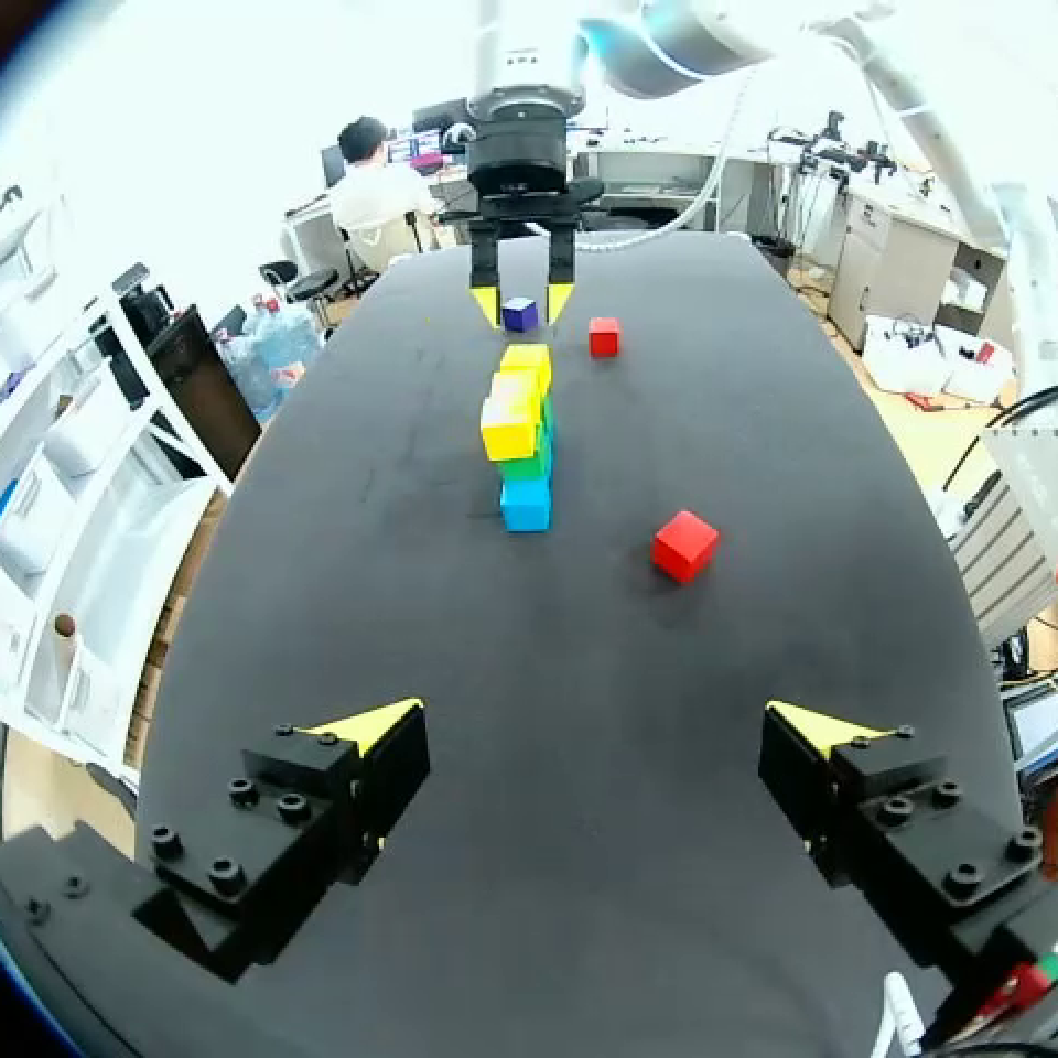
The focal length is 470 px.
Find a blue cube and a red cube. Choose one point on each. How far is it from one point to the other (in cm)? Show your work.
Blue cube: at (519, 309), depth ≈ 48.8 cm
Red cube: at (686, 541), depth ≈ 29.3 cm
Offset in the image plane ≈ 30.4 cm
Depth offset = 48.8 − 29.3 = 19.5 cm
Straight-line distance = √(offset in the image plane² + depth offset²) = √(30.4² + 19.5²) = 36.1 cm
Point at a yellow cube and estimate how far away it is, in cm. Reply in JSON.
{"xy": [523, 358], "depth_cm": 32.1}
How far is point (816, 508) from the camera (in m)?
0.338
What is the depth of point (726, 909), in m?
0.183
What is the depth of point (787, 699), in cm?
25.3
